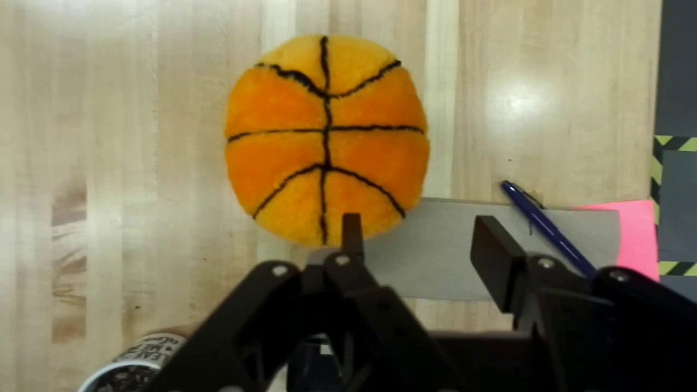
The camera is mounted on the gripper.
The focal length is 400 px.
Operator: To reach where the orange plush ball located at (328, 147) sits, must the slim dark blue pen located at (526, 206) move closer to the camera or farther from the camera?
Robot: closer
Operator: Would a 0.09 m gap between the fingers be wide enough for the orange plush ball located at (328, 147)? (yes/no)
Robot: no
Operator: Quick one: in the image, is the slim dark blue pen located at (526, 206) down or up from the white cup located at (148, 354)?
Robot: up
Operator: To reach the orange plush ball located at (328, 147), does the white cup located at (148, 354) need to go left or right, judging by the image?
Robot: right
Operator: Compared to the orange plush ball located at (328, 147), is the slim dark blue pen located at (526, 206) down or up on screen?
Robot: down
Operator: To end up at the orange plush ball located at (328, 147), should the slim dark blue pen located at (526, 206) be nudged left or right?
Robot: left
